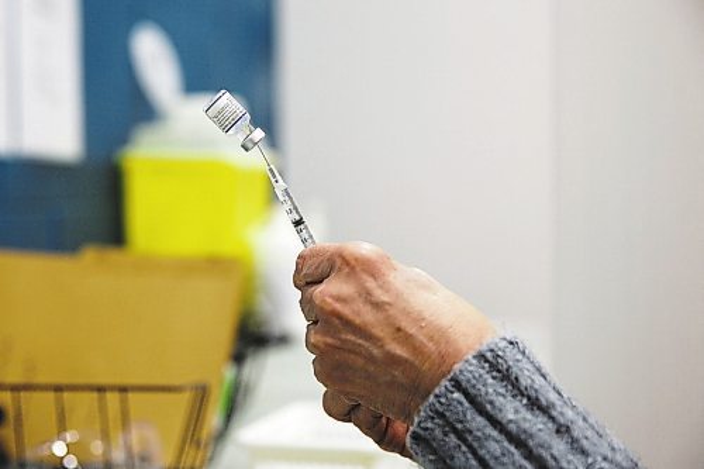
Need depth of the vaccine vial from the camera. [inches] A rough figure will do.
=> 35 in.
Camera distance of the point at <456, 378>, in inches? A rough figure will do.
=> 32 in.
the depth at the point at <349, 342>, in inches? A rough figure will do.
=> 33 in.
